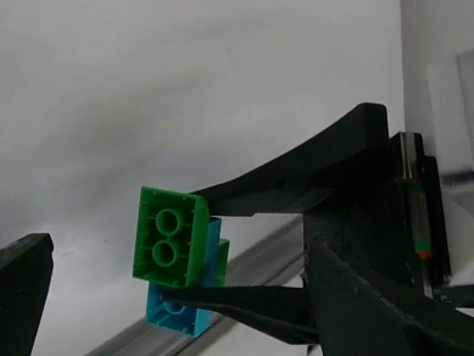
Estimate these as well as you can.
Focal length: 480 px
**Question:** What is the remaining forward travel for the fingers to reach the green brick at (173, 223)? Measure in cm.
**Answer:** 5.9 cm.

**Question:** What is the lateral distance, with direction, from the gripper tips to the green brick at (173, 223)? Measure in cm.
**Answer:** Left 0.6 cm.

